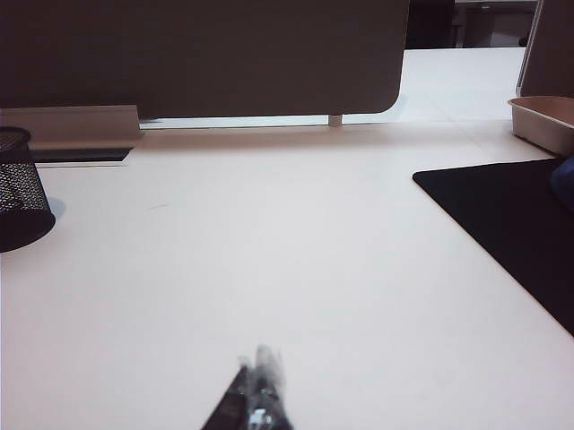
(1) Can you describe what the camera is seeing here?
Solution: The view looks across a mostly empty white desk with a dark panel along the back. A black mesh cup stands on the left, and on the right there is a flat black surface with a shallow pale container and part of something blue. The tip of the gripper shows at the bottom, looking blurry.
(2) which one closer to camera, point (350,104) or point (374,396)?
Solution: point (374,396)
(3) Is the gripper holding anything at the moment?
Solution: No, the gripper doesn't appear to be holding anything.
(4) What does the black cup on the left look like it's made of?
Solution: It looks like it's made of black metal mesh.
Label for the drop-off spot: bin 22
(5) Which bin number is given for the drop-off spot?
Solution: Bin 22
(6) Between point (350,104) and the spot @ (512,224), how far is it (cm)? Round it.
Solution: My estimate is 35 cm.
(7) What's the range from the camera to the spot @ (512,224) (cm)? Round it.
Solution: It's 42 cm away.
